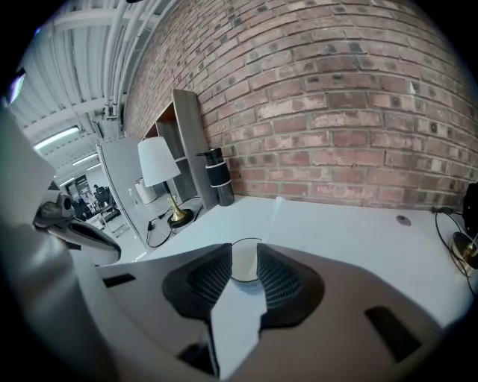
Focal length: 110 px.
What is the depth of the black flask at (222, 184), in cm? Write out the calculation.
Physical span ≈ 24.2 cm
Endpoints: (209, 151), (230, 204)
Apparent span = sqrt((230 - 209)^2 + (204 - 151)^2) = 57 px
Depth = focal length * physical span / apparent span = 110 * 24.2 / 57 = 46.7 cm
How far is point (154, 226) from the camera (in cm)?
47.8
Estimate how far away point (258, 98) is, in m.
0.332
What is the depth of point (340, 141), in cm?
26.0
